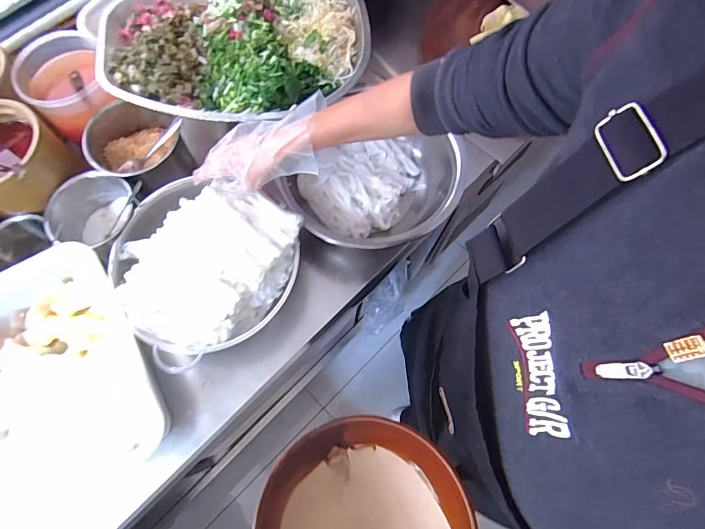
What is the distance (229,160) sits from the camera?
52.1 cm

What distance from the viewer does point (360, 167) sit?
0.697 meters

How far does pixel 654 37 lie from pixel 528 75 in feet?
0.359

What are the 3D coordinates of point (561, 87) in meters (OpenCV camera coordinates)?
(0.136, -0.116, 0.272)

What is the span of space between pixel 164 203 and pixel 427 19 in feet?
2.304

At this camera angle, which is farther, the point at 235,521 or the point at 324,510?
the point at 235,521

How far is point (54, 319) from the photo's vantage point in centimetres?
55.9

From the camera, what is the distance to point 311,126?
1.532 ft

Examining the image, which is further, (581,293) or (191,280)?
(191,280)

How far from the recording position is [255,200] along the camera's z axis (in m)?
0.595

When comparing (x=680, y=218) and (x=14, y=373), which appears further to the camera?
(x=14, y=373)

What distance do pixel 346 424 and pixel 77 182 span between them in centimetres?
55.7

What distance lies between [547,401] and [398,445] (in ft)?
0.624

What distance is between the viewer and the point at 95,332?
22.22 inches

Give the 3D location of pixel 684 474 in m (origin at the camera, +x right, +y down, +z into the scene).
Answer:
(0.129, 0.082, 0.161)

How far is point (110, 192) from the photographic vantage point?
25.73 inches

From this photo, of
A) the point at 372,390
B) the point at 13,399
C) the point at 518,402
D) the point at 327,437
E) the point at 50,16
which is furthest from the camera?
the point at 372,390

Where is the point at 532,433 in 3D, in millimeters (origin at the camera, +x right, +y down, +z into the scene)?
(104, 98, 233)

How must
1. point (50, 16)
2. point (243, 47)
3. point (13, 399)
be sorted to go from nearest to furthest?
1. point (13, 399)
2. point (243, 47)
3. point (50, 16)

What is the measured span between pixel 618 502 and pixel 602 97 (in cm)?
19.7

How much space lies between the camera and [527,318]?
9.47 inches

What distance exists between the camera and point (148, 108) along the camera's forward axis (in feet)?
1.926

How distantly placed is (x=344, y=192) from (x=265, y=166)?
19.5cm
